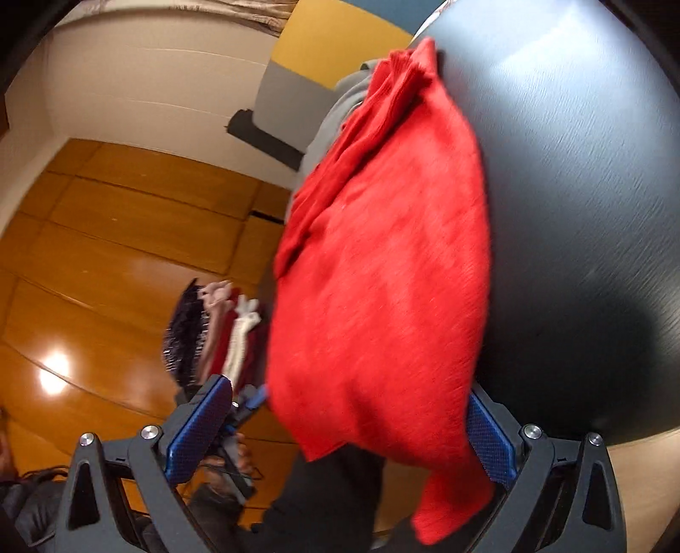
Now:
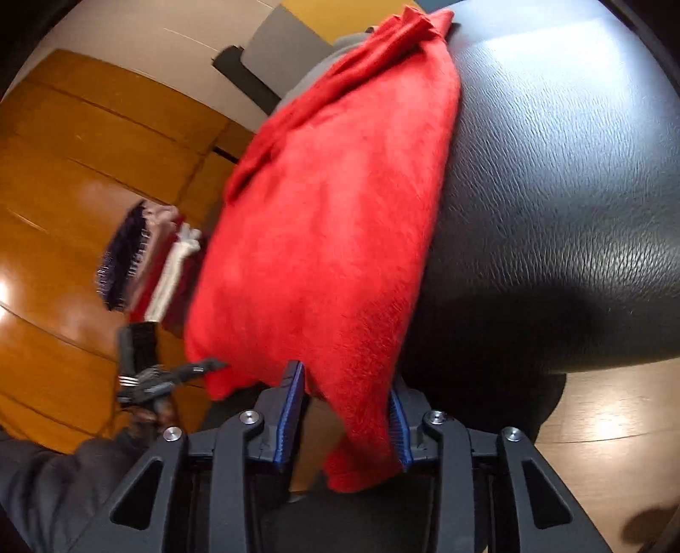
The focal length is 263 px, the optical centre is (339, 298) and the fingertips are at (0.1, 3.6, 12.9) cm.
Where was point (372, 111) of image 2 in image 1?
[398, 182]
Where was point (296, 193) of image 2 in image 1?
[347, 276]
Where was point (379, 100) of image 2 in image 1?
[401, 168]
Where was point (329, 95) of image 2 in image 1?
[350, 167]
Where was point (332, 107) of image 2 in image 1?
[358, 181]
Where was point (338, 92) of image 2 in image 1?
[358, 163]
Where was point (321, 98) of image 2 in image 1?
[343, 172]
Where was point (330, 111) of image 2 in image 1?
[356, 185]
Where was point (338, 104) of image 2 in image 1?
[362, 176]
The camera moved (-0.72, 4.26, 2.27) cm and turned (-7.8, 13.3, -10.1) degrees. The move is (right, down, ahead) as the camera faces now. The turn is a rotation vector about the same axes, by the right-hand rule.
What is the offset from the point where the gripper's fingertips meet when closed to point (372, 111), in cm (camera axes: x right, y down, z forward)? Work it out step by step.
Match in image 1: (398, 182)
Lens distortion: too large to triangulate
Depth by eye: about 14.8 cm
Right of the camera: about 2.3 cm
Down from the camera: about -13.1 cm
From the fingertips = (right, down, depth) - fingertips = (2.3, -13.1, 14.8) - (0.1, 3.6, 12.9) = (2.2, -16.7, 1.9) cm
Between the fingers? no
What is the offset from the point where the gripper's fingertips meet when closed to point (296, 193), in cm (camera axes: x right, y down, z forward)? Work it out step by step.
Match in image 1: (347, 276)
Lens distortion: too large to triangulate
Depth by eye: about 17.1 cm
Right of the camera: about -3.0 cm
Down from the camera: about -7.3 cm
From the fingertips = (right, down, depth) - fingertips = (-3.0, -7.3, 17.1) - (0.1, 3.6, 12.9) = (-3.1, -10.9, 4.2) cm
Between the fingers? no
